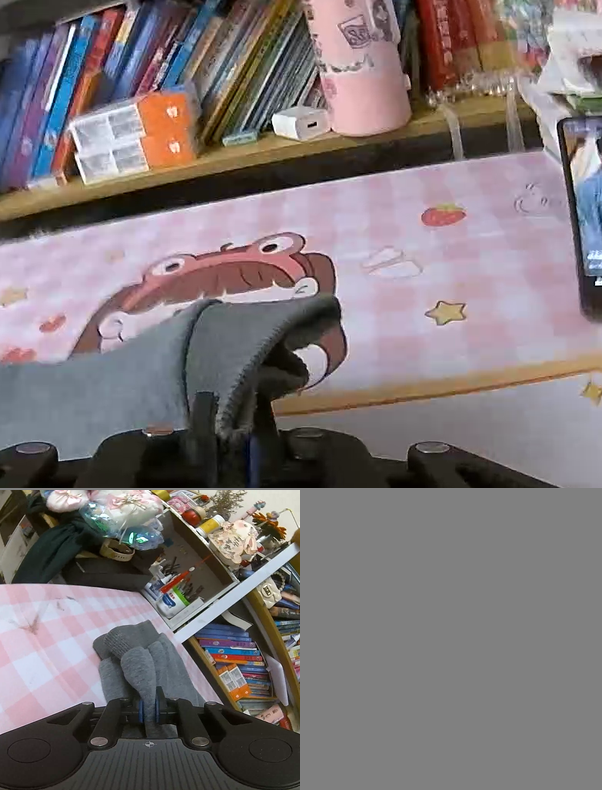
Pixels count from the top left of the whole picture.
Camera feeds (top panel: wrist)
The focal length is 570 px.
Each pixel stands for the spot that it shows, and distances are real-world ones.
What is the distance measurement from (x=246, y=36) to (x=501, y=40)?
304 mm

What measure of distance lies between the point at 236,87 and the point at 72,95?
0.207 metres

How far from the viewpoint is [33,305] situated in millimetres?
472

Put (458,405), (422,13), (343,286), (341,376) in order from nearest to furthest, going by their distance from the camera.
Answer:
(458,405)
(341,376)
(343,286)
(422,13)

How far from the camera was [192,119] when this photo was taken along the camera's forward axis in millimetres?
610

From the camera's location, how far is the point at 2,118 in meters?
0.670

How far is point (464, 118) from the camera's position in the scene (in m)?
0.559

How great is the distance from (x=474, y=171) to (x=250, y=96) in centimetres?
26.3

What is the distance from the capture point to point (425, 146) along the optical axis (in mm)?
611

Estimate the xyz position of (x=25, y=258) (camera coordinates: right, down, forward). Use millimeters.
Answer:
(-302, 14, 581)

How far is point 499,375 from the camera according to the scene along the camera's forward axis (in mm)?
282

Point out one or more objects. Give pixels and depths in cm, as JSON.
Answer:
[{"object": "cartoon table mat", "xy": [439, 250], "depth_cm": 41.2}]

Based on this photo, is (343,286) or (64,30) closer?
(343,286)

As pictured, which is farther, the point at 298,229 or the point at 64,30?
the point at 64,30

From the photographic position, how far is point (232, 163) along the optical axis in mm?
607

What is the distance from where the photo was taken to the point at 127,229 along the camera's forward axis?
585mm

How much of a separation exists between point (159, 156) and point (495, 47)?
1.371 feet

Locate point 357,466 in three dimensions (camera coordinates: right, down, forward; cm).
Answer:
(0.9, 3.4, 8.4)
